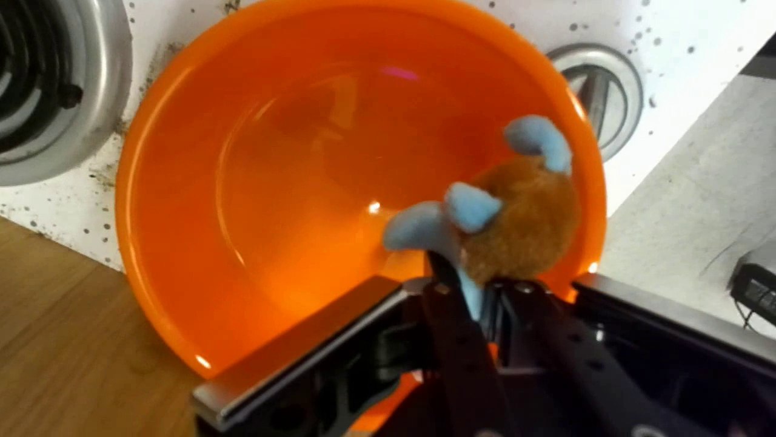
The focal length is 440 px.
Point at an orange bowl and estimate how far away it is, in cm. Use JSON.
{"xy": [335, 104], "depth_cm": 18.4}
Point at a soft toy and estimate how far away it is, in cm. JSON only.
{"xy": [499, 228], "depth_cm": 13.8}
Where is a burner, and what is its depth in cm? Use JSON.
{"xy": [65, 38], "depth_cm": 16.2}
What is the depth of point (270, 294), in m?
0.212
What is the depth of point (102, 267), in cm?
21.0
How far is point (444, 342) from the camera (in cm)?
9.7
